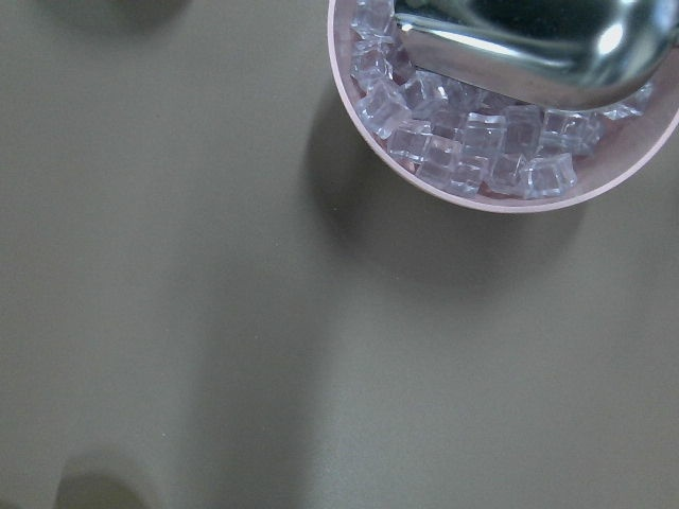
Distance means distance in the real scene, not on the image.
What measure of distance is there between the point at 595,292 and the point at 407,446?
0.166 metres

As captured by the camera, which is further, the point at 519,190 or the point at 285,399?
the point at 285,399

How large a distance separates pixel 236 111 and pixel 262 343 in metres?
0.165

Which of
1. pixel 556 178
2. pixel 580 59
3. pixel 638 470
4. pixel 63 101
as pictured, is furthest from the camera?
pixel 63 101

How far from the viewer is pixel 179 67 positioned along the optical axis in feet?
1.155

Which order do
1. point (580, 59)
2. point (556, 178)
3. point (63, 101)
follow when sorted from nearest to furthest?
point (580, 59), point (556, 178), point (63, 101)

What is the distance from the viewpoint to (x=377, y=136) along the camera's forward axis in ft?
0.918

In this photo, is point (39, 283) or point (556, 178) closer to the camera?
point (556, 178)

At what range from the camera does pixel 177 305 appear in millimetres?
344

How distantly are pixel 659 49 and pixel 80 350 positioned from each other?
394 millimetres

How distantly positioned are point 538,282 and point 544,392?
75 mm

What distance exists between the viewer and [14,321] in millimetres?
348

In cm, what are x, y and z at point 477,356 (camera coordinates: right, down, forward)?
(9.4, 7.1, 33.5)

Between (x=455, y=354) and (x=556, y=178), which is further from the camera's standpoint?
(x=455, y=354)

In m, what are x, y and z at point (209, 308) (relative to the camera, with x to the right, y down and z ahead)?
(-0.092, 0.039, 0.344)

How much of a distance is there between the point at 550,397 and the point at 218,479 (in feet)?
0.768

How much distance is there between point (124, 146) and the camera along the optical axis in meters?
0.351

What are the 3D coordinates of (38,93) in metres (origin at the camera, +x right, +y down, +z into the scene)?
(-0.219, -0.116, 0.355)

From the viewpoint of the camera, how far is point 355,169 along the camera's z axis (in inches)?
13.55

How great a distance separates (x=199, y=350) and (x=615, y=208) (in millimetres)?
304

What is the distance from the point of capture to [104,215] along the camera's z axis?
34.9cm

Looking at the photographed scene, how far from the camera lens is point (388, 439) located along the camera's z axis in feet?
1.099

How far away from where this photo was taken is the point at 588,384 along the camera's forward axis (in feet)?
1.090
